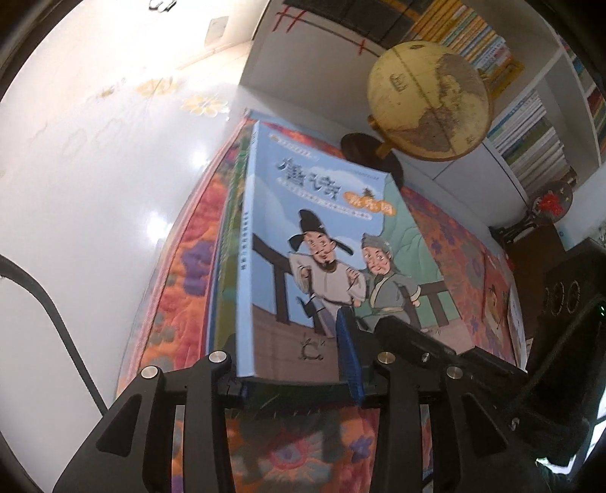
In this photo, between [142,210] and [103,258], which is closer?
[103,258]

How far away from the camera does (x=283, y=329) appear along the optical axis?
90mm

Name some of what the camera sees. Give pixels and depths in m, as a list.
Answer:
- globe (430, 101): 0.198 m
- blue picture book (322, 243): 0.151 m

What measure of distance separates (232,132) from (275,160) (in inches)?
6.21

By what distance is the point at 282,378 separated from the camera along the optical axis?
73mm

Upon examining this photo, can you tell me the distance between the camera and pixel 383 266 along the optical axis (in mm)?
165

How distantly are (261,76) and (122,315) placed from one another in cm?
44.1

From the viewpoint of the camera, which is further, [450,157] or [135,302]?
[450,157]

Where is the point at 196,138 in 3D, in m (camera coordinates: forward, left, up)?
(0.250, 0.132, 0.144)

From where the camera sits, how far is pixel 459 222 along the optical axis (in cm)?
45.9

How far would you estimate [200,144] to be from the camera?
0.815ft

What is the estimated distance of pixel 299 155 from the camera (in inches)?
7.78

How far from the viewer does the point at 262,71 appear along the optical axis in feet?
1.10

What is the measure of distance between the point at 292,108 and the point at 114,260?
0.39 m

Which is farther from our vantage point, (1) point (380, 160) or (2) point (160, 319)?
(1) point (380, 160)

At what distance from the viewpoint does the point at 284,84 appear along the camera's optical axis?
358mm

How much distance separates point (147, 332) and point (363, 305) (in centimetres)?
15.1

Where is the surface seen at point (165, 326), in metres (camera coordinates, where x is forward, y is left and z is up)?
(0.142, 0.098, -0.053)
